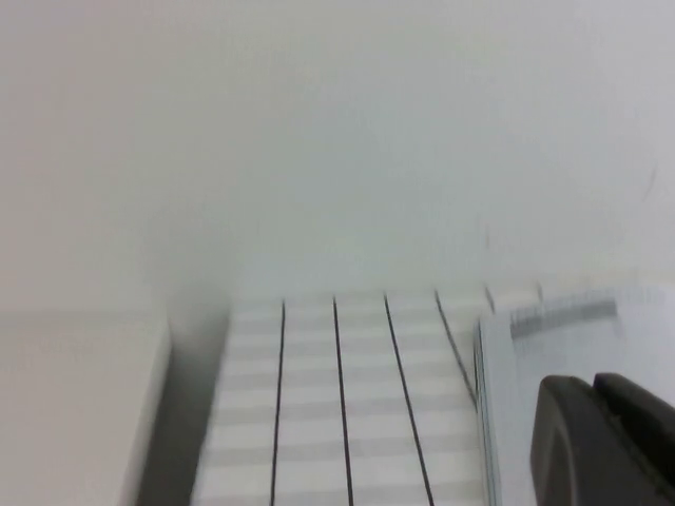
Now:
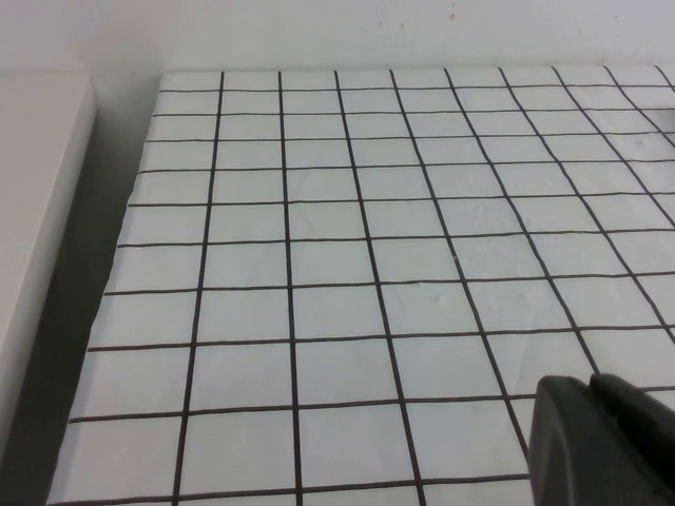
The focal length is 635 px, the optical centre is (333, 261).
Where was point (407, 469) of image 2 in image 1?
out of view
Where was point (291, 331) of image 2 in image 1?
out of view
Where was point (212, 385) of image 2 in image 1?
out of view
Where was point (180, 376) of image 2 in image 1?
out of view
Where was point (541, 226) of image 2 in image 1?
hidden
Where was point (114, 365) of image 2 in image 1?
out of view
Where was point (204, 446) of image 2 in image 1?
out of view
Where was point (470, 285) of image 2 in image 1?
out of view
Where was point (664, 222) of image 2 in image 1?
out of view
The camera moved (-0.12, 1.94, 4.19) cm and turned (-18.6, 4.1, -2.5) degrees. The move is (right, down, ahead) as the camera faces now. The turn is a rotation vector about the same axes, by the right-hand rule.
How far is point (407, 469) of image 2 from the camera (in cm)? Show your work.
Match in image 1: out of view, so can't triangulate
Estimated depth ≈ 28.3 cm
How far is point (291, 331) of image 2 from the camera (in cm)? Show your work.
Match in image 1: out of view, so can't triangulate
Estimated depth ≈ 34.2 cm
